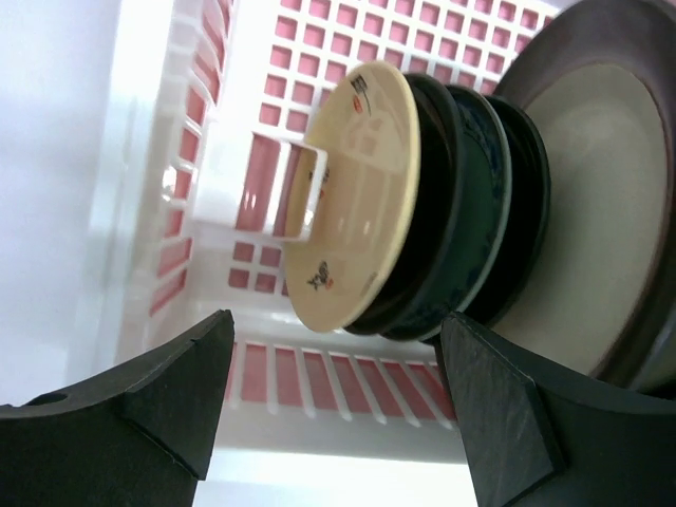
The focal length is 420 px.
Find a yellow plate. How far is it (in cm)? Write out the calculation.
Location: (367, 129)
Edges: (329, 331), (381, 62)
Size in pixels = √((381 − 329)² + (331 − 62)²) = 274 px
Physical size ≈ 14.2 cm
Distance = focal length × physical size ÷ size in pixels = 420 × 14.2 ÷ 274 = 21.8 cm
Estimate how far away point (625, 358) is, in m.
0.133
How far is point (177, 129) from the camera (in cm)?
18.7
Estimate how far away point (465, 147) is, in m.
0.188
